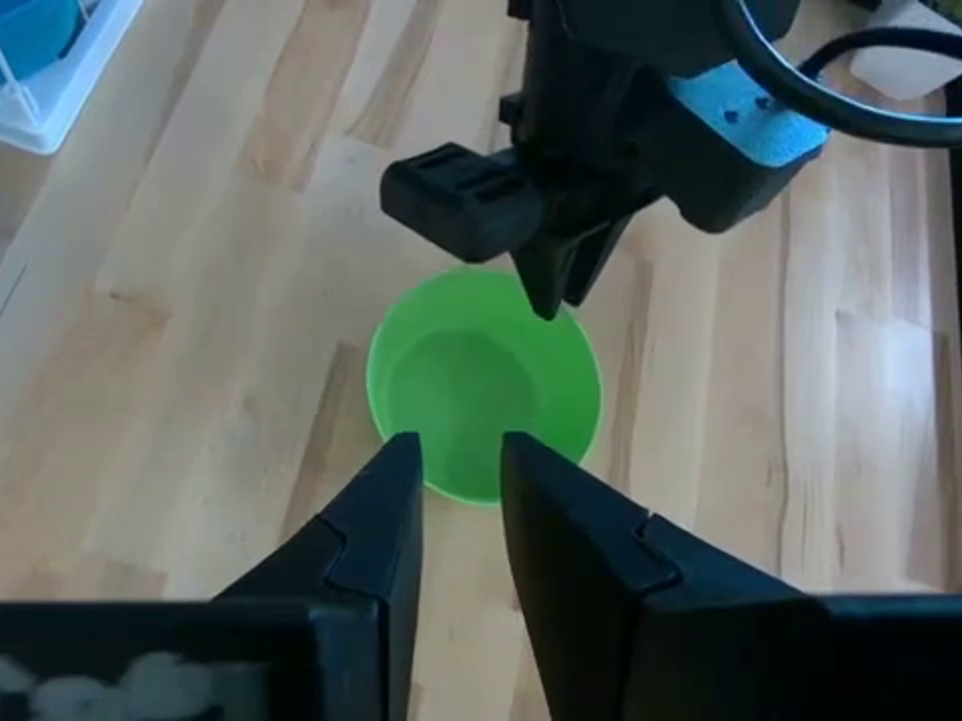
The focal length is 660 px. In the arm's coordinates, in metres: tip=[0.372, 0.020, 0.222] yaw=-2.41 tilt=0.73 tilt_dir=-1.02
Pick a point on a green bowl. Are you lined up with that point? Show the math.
Green bowl: pixel (482, 403)
Where the gripper would land, going straight down: (364, 555)
Offset right in the picture ≈ 0.062 m
Offset up in the picture ≈ 0.080 m
Picture right, in the arm's axes = (cos(yaw), sin(yaw)) = (cos(-2.41), sin(-2.41)) = (-0.744, -0.668)
Picture up, in the arm's axes = (-sin(yaw), cos(yaw)) = (0.668, -0.744)
Move = offset right × picture right + offset up × picture up = 0.062 × (-0.744, -0.668) + 0.080 × (0.668, -0.744) = (0.007, -0.101) m
New position = tip + move = (0.372, 0.020) + (0.007, -0.101) = (0.379, -0.081) m
Distance to move = √(0.007² + (-0.101)²) = 0.101 m
Lined up (within 0.02 m)? 0.101 ≥ 0.02, so no
